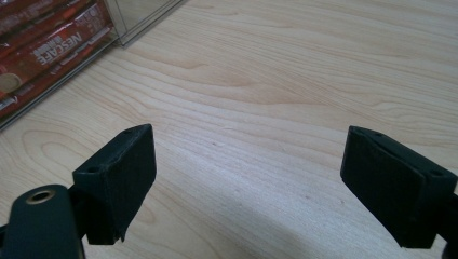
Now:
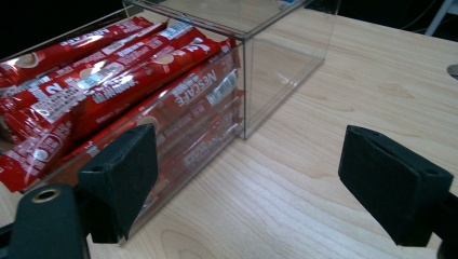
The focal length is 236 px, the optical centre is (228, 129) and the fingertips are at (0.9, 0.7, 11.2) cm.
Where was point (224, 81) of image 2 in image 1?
out of view
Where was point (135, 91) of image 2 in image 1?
out of view
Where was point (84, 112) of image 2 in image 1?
out of view
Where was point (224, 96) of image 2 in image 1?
out of view
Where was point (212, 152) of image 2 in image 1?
[82, 57]
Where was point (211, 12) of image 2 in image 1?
out of view
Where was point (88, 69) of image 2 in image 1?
out of view
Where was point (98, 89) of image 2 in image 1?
out of view
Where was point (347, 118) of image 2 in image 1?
[232, 20]
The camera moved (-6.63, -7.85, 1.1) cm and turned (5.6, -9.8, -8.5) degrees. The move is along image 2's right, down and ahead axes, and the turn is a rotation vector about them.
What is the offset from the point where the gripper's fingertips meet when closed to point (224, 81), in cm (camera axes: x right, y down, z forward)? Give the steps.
Match in image 1: out of view, so can't triangulate
Estimated depth ≈ 18.1 cm
Right of the camera = (x - centre x) * depth / focal length = (224 - 228) * 18.1 / 236 = -0.3 cm
Down from the camera = (y - centre y) * depth / focal length = (81 - 129) * 18.1 / 236 = -3.7 cm
From the fingertips = (right, down, depth) - fingertips = (-0.3, -3.7, 18.1) - (0.9, 0.7, 11.2) = (-1.2, -4.4, 6.9) cm
Between the fingers? no
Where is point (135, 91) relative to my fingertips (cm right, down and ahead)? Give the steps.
Match in image 1: out of view, so can't triangulate
Estimated depth ≈ 13.4 cm
Right of the camera = (x - centre x) * depth / focal length = (135 - 228) * 13.4 / 236 = -5.3 cm
Down from the camera = (y - centre y) * depth / focal length = (91 - 129) * 13.4 / 236 = -2.2 cm
From the fingertips = (right, down, depth) - fingertips = (-5.3, -2.2, 13.4) - (0.9, 0.7, 11.2) = (-6.2, -2.9, 2.2) cm
Between the fingers? no
